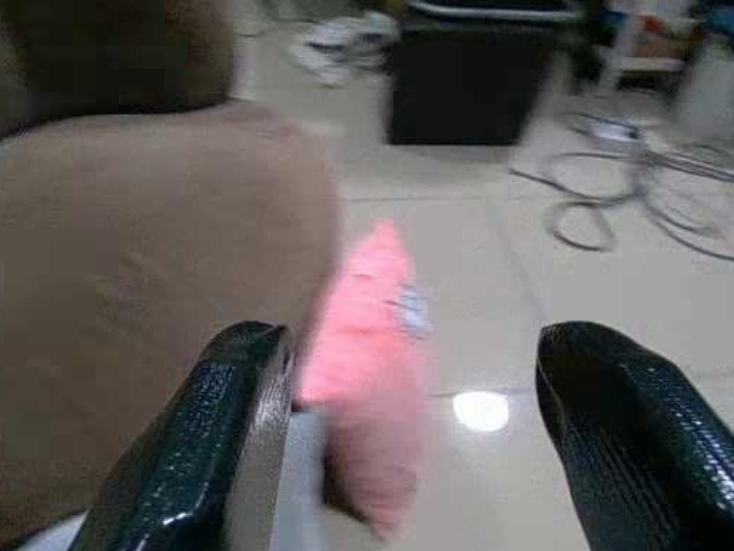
**Question:** Determine whether the surface at (57, 513) is positioned at a distance of less than 70 cm from the camera.
**Answer:** Yes.

**Question:** Which sits closer to the camera, the surface at (315, 305) or the surface at (646, 434), in this frame?
**Answer:** The surface at (646, 434).

**Question:** The surface at (601, 226) from the surface at (318, 261), distance?
**Answer:** 83.6 cm.

**Question:** Which is farther from the spot the photo was taken from, the surface at (660, 447) or the surface at (318, 261)?
**Answer:** The surface at (318, 261).

**Question:** Is the surface at (601, 226) nearer to the camera than the surface at (47, 163), or the other way round?
**Answer:** The surface at (47, 163).

